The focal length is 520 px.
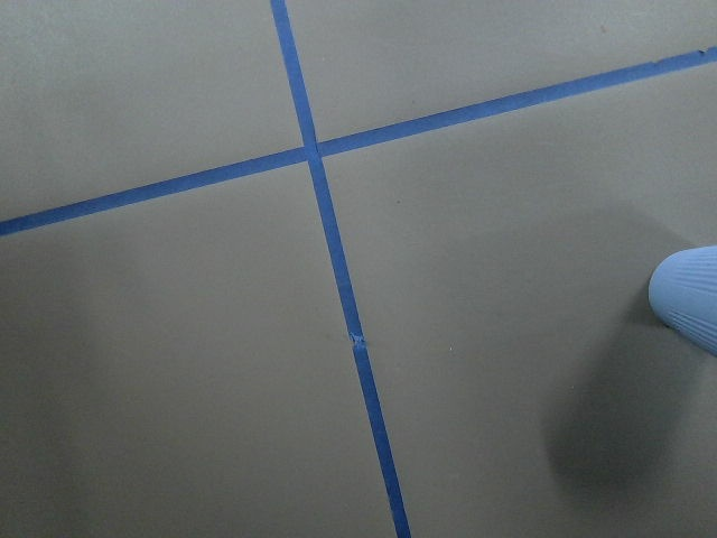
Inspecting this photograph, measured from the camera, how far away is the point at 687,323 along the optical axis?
30.6cm

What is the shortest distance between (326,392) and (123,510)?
0.578 feet

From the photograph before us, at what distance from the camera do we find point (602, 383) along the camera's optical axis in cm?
36.4

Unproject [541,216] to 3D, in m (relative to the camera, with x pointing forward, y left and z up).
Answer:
(0.357, -0.125, 0.038)

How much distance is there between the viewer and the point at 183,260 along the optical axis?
368mm

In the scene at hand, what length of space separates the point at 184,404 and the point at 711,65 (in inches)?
16.95

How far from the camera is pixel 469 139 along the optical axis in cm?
35.4

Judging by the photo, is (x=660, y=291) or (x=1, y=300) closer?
(x=660, y=291)

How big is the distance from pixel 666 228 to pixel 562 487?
0.195 m

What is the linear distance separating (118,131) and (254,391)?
0.206 meters

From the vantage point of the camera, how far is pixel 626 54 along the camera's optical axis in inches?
13.62

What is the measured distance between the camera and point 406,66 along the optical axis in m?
0.352

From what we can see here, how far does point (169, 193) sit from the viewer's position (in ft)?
1.196

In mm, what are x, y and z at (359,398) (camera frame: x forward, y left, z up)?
(371, 0, -90)

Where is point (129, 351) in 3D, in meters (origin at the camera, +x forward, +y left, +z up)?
(0.375, 0.165, -0.057)

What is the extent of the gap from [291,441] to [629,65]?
0.347 m

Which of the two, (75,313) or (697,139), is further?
(75,313)

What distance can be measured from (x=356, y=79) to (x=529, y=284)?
184mm

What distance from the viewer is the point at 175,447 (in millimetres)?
379

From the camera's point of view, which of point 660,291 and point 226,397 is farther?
point 226,397

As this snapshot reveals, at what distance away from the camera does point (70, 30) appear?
35.8 cm
